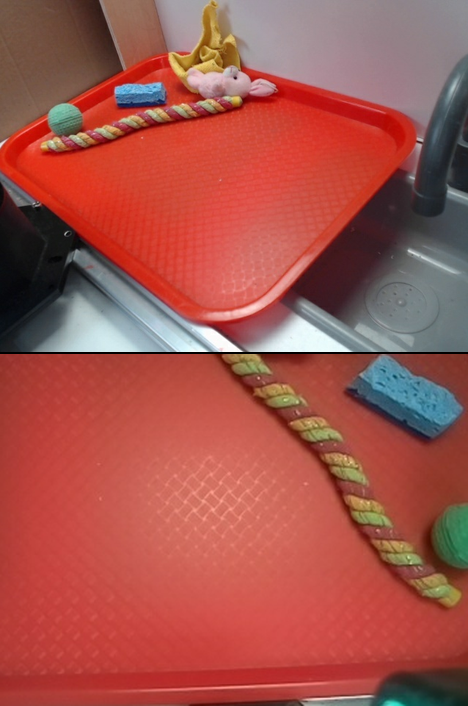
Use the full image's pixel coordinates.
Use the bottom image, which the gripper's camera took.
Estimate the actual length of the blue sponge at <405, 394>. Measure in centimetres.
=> around 6.8 centimetres
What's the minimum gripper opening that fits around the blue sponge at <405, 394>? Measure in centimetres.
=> around 3.2 centimetres
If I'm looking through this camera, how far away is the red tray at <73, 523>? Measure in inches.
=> around 11.4 inches
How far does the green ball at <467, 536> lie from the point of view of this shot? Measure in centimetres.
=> around 26.1 centimetres
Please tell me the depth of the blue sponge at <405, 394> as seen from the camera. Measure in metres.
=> around 0.286 metres
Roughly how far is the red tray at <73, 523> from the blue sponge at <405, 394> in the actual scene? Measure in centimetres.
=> around 23.5 centimetres
